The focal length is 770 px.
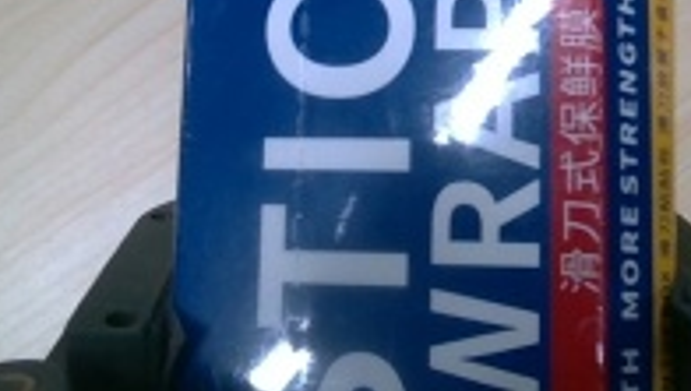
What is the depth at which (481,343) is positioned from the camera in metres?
0.07

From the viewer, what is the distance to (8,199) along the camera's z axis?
9.81 inches

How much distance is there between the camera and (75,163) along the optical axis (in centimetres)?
25.3

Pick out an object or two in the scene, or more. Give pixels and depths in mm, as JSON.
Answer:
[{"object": "plastic wrap box", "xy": [410, 216], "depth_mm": 70}]

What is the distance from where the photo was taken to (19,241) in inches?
9.78

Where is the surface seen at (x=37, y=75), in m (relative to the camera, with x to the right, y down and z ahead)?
(-0.104, -0.040, 0.255)

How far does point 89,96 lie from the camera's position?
0.26 metres

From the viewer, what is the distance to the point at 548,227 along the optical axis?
69 millimetres

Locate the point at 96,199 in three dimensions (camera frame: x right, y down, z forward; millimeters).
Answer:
(-83, 1, 253)

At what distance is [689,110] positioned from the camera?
28.0 cm

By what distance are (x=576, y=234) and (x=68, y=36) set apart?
0.747ft

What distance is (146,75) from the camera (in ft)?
0.85
